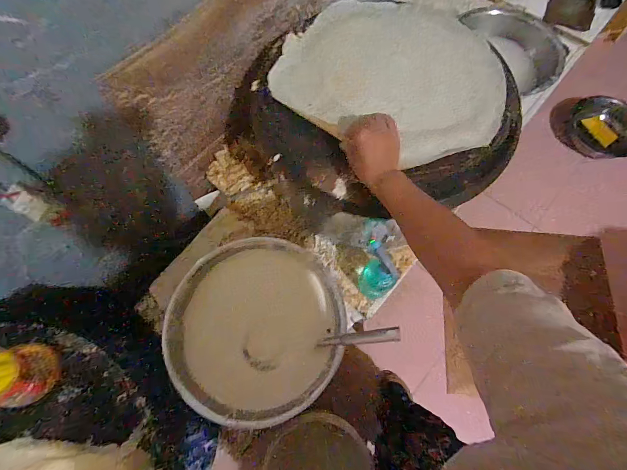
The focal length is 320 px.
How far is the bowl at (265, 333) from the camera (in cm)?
75.4
